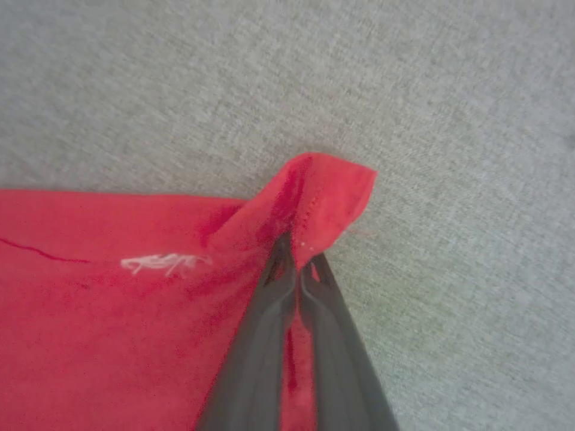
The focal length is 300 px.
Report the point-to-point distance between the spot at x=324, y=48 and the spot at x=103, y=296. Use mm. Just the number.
113
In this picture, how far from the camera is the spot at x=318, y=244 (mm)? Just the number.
93
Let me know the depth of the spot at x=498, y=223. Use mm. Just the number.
112
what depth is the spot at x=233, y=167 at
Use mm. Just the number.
102
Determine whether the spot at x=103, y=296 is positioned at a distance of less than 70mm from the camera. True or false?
False
